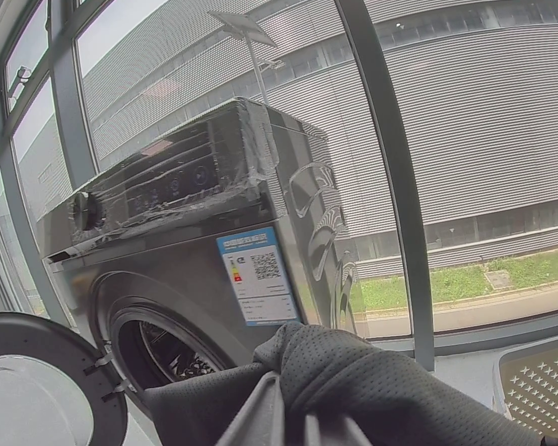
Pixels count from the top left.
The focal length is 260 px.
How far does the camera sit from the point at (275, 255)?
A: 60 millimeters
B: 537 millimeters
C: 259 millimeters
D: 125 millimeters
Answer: C
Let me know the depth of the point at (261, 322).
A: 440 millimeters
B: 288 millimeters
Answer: B
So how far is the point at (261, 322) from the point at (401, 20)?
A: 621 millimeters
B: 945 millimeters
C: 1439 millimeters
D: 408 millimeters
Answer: B
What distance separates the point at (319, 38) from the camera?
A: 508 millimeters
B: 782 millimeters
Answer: B
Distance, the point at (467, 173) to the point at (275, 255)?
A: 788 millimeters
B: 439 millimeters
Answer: A
